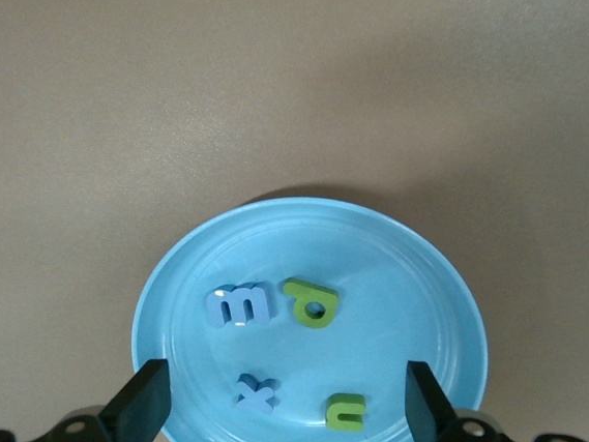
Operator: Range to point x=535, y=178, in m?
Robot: 0.210 m.
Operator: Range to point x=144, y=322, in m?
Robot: 0.229 m.
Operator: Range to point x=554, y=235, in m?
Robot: 0.216 m.
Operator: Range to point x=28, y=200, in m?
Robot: 0.244 m.
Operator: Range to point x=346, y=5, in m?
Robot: 0.200 m.
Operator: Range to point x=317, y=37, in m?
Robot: 0.205 m.
